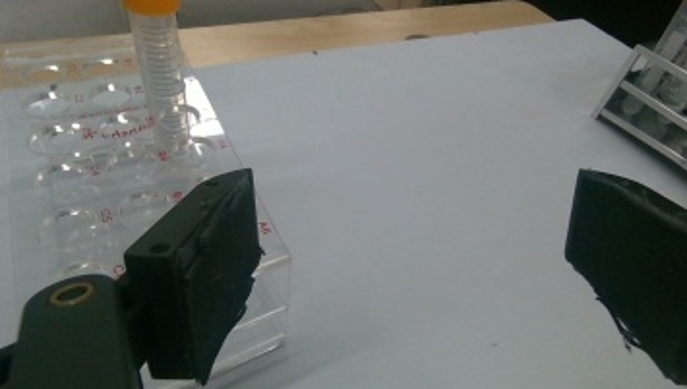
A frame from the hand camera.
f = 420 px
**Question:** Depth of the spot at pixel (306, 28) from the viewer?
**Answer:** 0.453 meters, roughly.

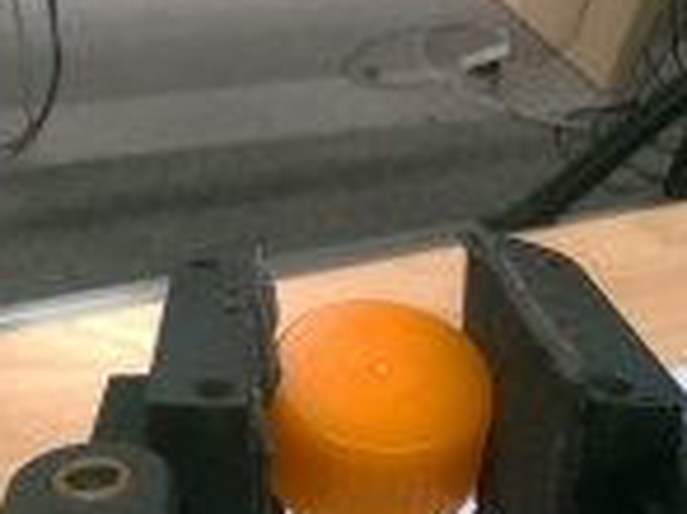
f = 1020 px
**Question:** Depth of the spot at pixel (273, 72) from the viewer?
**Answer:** 1.860 meters, roughly.

